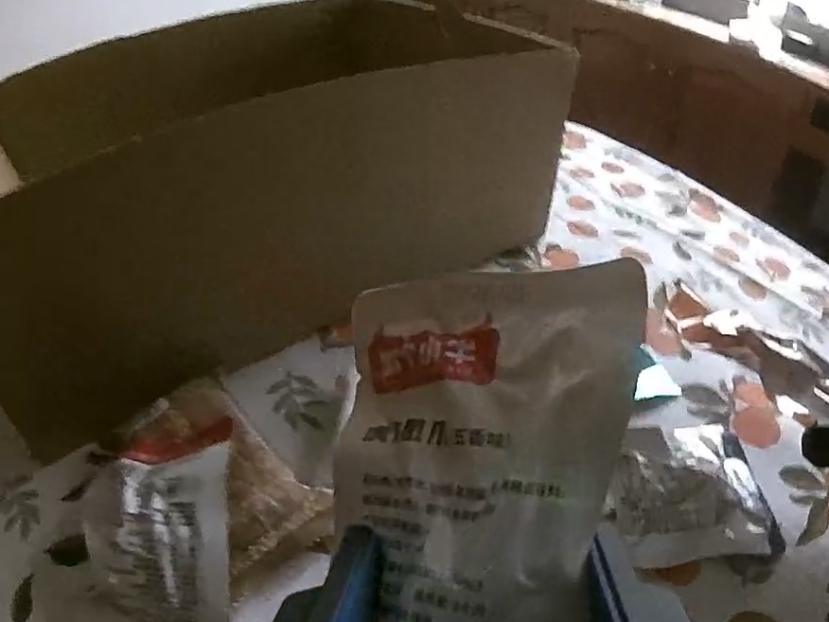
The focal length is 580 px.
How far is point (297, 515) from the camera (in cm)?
21.5
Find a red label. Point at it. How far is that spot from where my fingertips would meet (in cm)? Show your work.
Where the fingertips would meet: pixel (484, 544), depth ~ 13.1 cm
Red label: pixel (430, 356), depth ~ 11.9 cm
Ahead = object depth - fingertip depth = 11.9 - 13.1 = -1.2 cm
Right of the fingertips ~ -1.1 cm
Down from the fingertips ~ -4.2 cm
Distance = sqrt(ahead**2 + right**2 + down**2) = sqrt((-1.2)**2 + (-1.1)**2 + (-4.2)**2) = 4.5 cm
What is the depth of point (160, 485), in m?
0.187
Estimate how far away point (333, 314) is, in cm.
28.8
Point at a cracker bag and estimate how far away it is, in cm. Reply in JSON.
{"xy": [482, 436], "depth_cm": 11.2}
